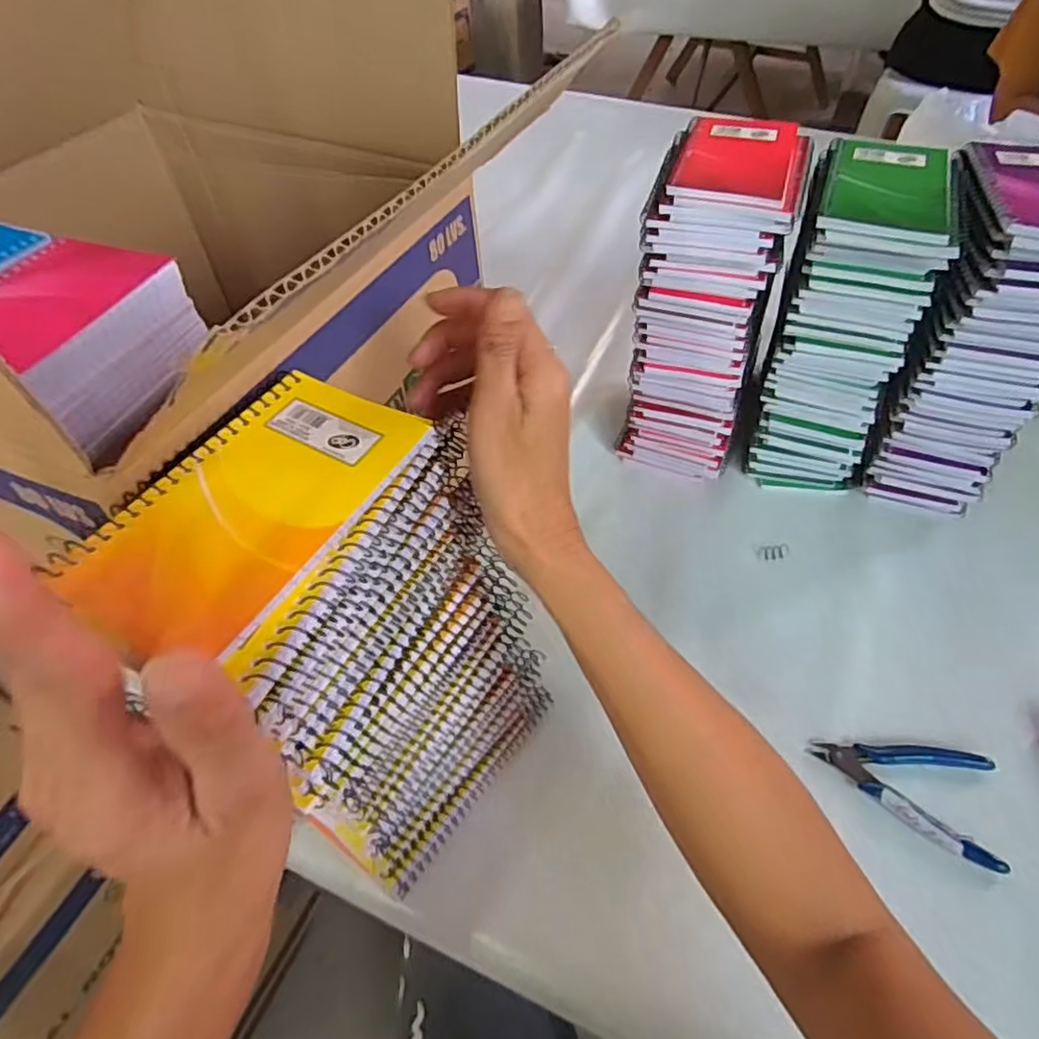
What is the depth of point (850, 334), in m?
0.507
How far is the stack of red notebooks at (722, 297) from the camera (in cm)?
58.4
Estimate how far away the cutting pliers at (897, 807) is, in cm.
45.2
